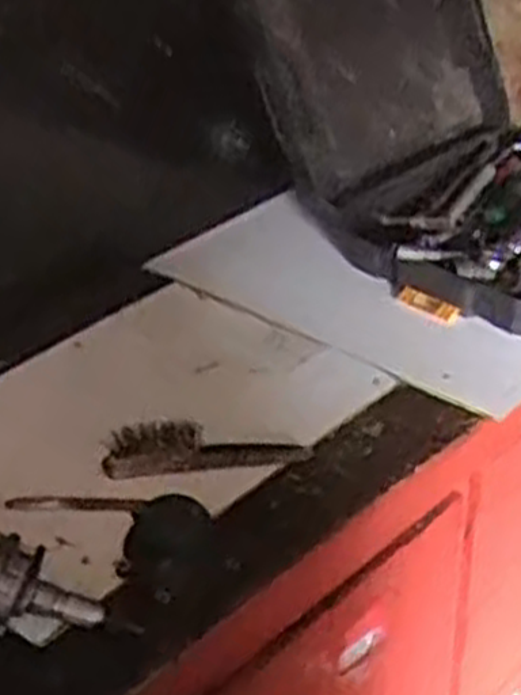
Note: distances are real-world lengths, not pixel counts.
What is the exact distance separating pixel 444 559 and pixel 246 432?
0.298m

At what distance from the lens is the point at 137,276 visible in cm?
148.3

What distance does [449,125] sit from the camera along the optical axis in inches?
63.44

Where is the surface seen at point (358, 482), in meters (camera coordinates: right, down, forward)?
(0.101, 0.139, 1.108)

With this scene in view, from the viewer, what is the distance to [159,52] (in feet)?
4.463

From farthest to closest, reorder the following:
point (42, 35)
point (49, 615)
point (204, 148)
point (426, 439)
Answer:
point (204, 148) > point (42, 35) > point (426, 439) > point (49, 615)

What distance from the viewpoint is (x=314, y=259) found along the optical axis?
4.821ft

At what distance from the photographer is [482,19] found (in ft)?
5.590

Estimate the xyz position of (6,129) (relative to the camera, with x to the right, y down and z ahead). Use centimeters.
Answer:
(-29.4, -25.0, 135.1)

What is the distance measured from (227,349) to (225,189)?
24.3 centimetres

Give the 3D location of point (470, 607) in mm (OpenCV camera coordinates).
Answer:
(294, 365, 1476)

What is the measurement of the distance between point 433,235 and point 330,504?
1.514 ft

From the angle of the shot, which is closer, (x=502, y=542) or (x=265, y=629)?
(x=265, y=629)

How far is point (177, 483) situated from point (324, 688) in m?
0.273

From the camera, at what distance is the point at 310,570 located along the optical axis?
1073 mm

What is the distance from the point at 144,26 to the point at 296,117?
0.768ft

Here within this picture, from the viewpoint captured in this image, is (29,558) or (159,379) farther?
(159,379)

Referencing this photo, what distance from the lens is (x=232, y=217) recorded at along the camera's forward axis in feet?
4.841

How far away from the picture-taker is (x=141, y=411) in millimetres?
1311

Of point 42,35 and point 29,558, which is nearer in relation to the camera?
point 29,558

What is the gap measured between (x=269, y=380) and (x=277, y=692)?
0.400 metres

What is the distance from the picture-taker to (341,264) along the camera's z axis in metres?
1.454

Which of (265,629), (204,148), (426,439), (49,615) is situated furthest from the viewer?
(204,148)
